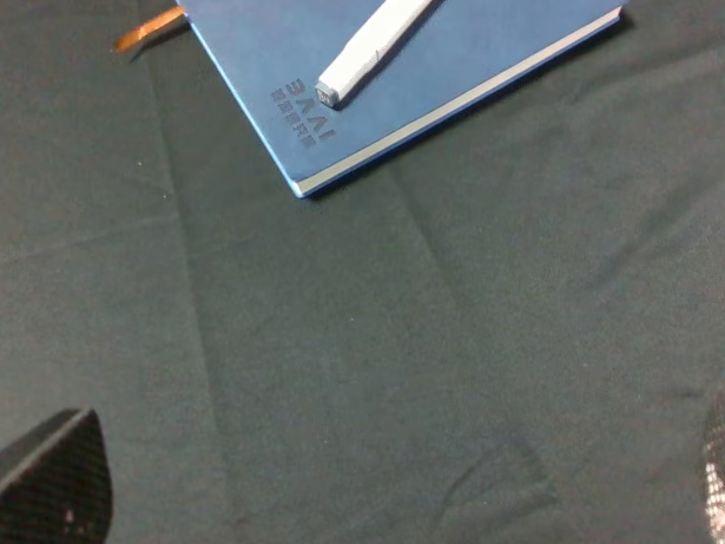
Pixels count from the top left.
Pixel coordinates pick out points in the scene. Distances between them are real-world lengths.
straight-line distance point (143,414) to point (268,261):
9.3 cm
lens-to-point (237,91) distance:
37.8 cm
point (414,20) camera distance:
38.8 cm
